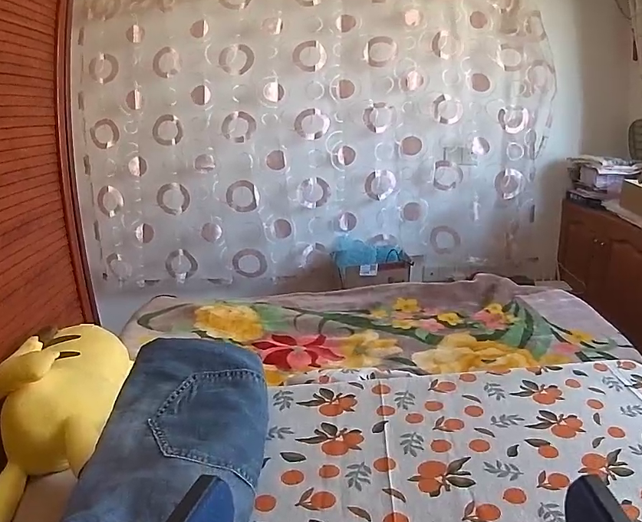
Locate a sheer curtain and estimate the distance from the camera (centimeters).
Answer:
(311, 137), 211.8 centimeters

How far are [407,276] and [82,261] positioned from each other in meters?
1.359

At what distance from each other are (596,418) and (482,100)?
197.5 cm

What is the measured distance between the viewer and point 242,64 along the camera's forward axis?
2.008 meters

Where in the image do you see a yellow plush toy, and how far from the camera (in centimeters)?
(54, 405), 65.8 centimeters

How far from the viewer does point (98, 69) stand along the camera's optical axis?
1.944m

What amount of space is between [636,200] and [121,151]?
7.567 feet

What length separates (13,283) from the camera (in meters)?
0.869

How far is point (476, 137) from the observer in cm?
214.1

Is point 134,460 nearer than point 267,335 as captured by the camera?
Yes

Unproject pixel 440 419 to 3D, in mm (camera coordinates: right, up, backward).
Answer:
(123, -163, -458)

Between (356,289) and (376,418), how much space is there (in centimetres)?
112.0

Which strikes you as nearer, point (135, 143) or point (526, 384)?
point (526, 384)

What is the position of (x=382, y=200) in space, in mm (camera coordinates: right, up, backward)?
(282, 288, -2219)

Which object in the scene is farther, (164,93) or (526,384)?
(164,93)

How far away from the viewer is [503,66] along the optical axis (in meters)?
2.062

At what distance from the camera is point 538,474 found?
1.189 feet

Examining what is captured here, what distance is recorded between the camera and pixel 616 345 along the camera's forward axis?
3.784 ft

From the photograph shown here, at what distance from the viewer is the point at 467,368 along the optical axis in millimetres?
1078
